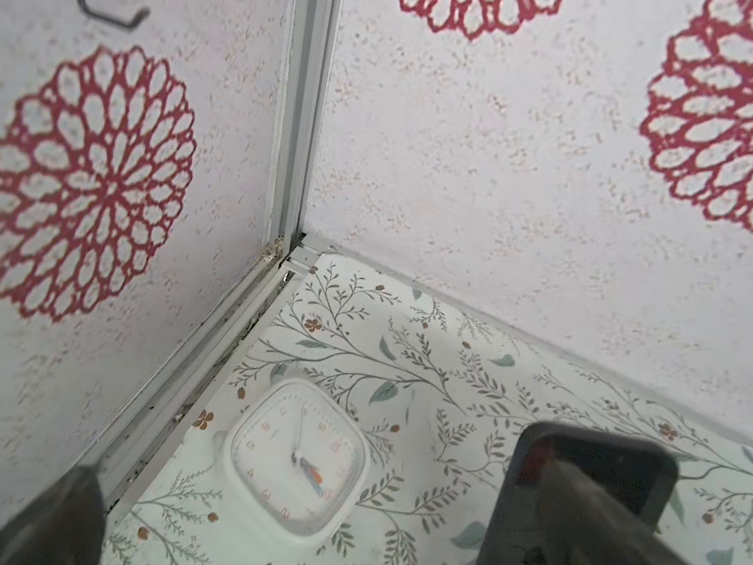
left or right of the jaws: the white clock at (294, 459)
left
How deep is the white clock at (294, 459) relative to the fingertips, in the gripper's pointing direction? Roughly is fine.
15 cm
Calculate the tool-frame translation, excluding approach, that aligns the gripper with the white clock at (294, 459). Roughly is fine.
3 cm to the left / 18 cm down
